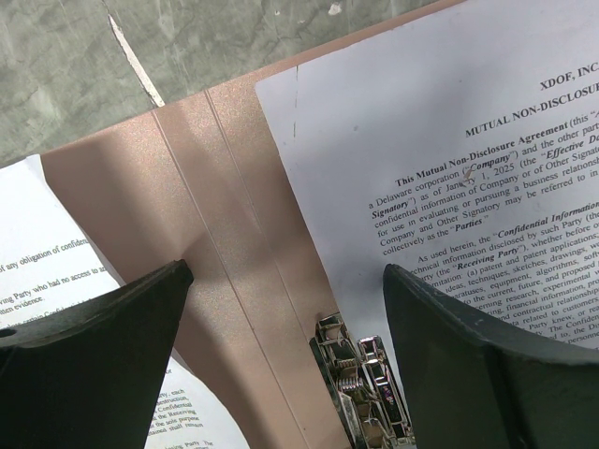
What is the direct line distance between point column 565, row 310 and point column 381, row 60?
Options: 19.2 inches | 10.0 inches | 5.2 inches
5.2 inches
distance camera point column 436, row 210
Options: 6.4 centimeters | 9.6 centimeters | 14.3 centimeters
14.3 centimeters
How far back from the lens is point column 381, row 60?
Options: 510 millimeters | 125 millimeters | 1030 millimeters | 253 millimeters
125 millimeters
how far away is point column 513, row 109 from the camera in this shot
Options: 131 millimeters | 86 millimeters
131 millimeters
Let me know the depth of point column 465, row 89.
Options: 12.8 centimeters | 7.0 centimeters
12.8 centimeters
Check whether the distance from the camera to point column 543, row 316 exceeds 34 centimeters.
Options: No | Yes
No
